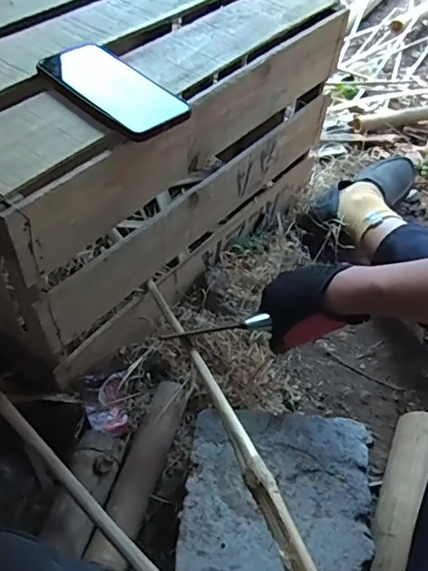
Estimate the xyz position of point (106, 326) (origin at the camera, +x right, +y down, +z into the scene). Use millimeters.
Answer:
(-138, 54, 662)

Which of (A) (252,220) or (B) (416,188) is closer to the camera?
(A) (252,220)

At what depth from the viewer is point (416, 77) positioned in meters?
1.37

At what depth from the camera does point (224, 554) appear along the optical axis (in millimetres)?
481

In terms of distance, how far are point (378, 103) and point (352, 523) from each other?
3.364ft

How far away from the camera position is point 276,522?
379 mm

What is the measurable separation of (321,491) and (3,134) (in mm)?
467

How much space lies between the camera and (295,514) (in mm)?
505

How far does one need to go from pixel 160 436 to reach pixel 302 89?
0.53 meters

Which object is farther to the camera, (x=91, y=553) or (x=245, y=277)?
(x=245, y=277)

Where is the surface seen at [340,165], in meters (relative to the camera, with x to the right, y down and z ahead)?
(0.262, -0.248, 1.052)

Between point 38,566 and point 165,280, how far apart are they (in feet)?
1.34

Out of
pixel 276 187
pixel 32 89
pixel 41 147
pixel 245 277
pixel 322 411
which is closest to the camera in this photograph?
pixel 41 147

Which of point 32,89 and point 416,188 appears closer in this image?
point 32,89

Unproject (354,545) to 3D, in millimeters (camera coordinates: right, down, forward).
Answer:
(137, 253, 480)

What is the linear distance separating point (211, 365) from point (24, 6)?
512mm

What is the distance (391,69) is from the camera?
4.555ft

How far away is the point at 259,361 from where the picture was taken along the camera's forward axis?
687 mm

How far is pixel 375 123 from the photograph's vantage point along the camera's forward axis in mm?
1126

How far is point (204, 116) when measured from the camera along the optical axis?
58.6cm

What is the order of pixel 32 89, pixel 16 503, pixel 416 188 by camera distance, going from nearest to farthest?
pixel 32 89 < pixel 16 503 < pixel 416 188

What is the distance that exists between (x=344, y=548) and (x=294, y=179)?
2.004 ft

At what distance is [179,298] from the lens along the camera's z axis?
2.515 feet
